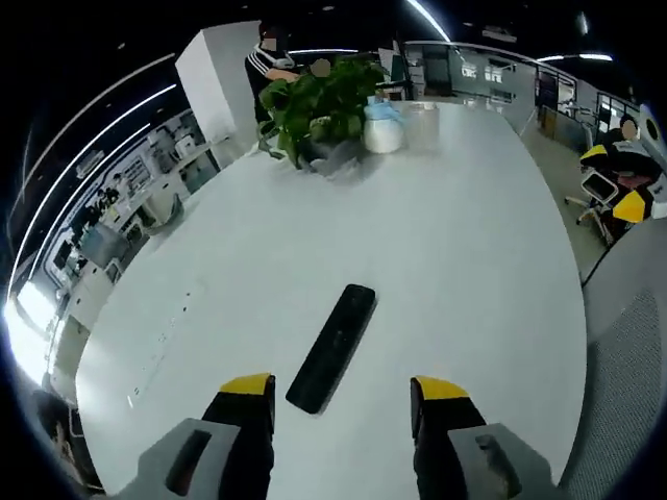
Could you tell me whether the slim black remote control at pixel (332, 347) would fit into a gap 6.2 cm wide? Yep
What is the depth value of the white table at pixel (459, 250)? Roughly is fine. 28 cm
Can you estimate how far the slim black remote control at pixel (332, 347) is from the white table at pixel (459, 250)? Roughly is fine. 21 cm
